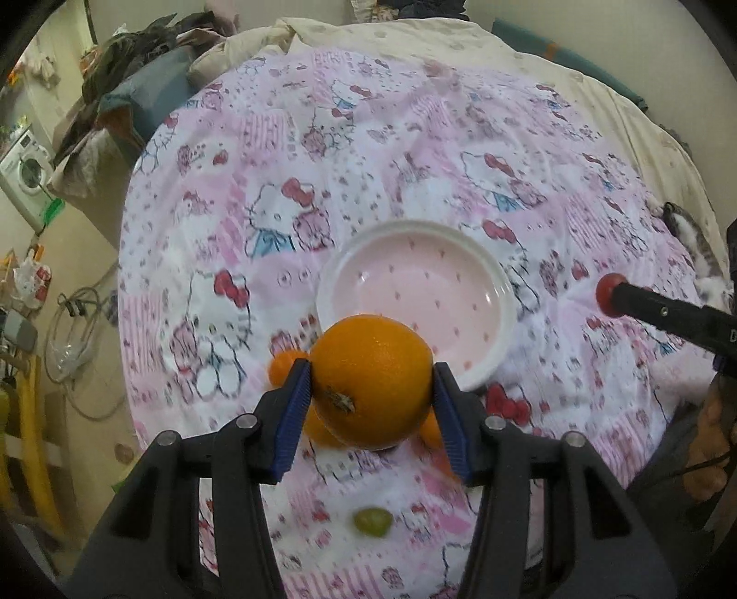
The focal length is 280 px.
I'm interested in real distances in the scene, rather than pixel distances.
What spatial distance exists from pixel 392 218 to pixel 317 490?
0.306 meters

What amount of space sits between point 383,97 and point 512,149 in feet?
0.855

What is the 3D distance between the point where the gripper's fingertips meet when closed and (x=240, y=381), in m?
0.162

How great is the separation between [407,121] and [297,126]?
0.195m

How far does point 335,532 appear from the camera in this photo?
17.8 centimetres

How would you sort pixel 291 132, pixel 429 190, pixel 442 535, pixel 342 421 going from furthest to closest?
pixel 291 132, pixel 429 190, pixel 442 535, pixel 342 421

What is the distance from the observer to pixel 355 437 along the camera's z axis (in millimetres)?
106

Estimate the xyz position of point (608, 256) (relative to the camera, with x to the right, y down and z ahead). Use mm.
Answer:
(369, -61, 321)

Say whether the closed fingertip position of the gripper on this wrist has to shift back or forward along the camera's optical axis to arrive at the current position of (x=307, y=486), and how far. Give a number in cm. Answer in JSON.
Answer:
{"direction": "forward", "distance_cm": 6.6}

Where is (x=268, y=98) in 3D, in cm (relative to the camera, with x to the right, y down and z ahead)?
(-20.8, -40.4, 45.3)

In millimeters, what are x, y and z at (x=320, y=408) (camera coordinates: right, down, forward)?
(-21, 47, 111)

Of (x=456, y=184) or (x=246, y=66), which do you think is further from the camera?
(x=246, y=66)

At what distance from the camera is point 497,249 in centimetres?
32.2

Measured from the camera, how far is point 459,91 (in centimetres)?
46.0

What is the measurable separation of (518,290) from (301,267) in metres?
0.247

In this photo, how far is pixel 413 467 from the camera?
0.216 metres

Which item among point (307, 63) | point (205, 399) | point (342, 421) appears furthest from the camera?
point (307, 63)

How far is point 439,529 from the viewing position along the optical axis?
17.8 cm

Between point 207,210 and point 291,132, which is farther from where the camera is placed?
point 291,132

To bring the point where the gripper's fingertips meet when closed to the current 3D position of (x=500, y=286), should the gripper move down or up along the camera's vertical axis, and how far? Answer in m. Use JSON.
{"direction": "up", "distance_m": 0.045}

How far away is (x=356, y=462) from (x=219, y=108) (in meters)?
0.564

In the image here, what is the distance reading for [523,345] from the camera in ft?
0.879

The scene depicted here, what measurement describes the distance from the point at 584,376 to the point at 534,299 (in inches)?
4.36

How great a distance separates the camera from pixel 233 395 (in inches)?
8.82

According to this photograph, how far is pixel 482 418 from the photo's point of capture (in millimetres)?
80

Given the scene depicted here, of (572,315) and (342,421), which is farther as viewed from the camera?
(572,315)

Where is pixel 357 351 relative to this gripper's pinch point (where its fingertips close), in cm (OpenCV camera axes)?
(-0.5, -1.4, -2.3)
